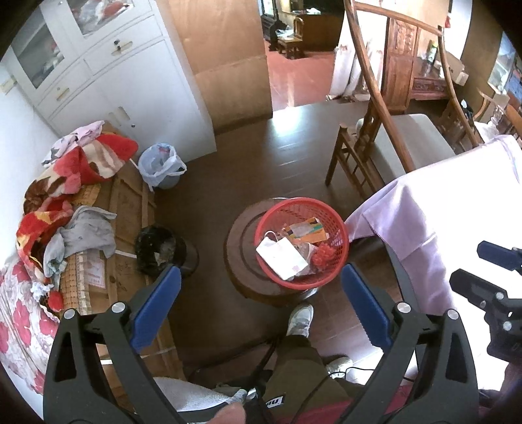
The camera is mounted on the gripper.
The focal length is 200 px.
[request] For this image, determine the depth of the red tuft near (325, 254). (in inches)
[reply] 17.8 in
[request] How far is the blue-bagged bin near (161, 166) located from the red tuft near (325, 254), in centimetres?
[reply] 106.7 cm
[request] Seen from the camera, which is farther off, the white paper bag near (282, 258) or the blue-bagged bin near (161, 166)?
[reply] the blue-bagged bin
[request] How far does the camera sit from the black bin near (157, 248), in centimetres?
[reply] 95.3 cm
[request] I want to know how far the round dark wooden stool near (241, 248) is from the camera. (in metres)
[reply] 0.623 m
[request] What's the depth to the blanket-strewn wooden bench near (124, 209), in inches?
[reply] 31.9 in
